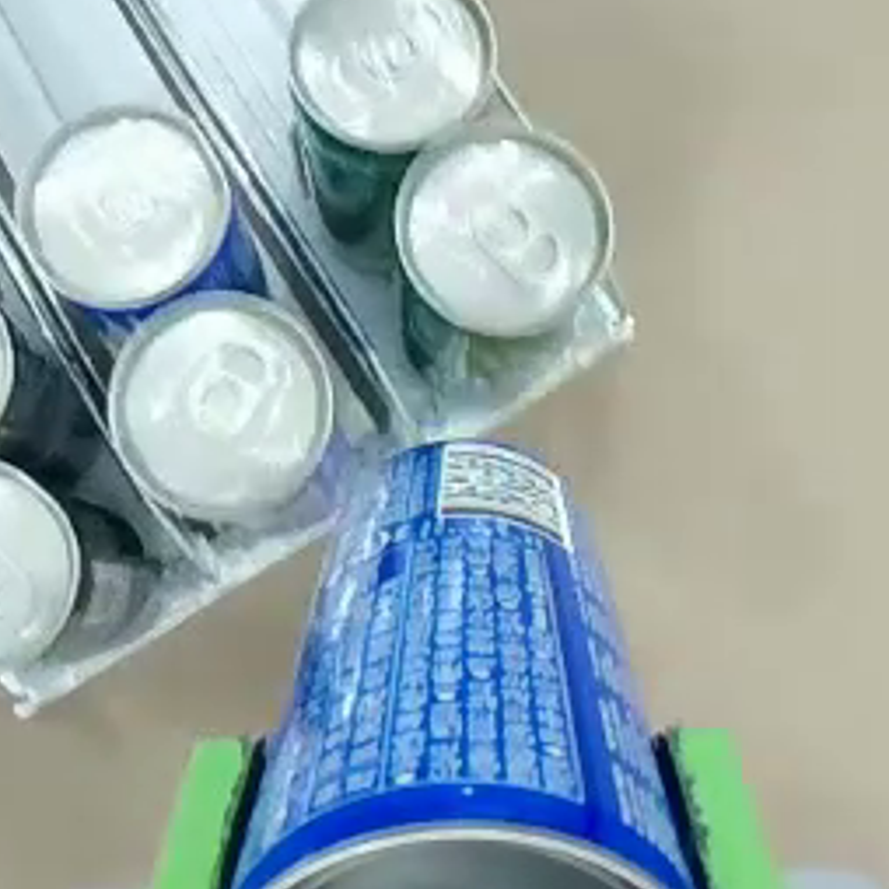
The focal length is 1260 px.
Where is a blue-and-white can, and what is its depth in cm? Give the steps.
Position in the image: (460, 761)
Opposite edges: (250, 815), (673, 815)
Span in the image = 673 - 250 = 423 px
Physical span ~ 4.5 cm
Distance from the camera = focal length * physical span / span in the image = 1260 * 4.5 / 423 = 13.4 cm
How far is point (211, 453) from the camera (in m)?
0.284
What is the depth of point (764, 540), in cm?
43.2
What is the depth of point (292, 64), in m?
0.300
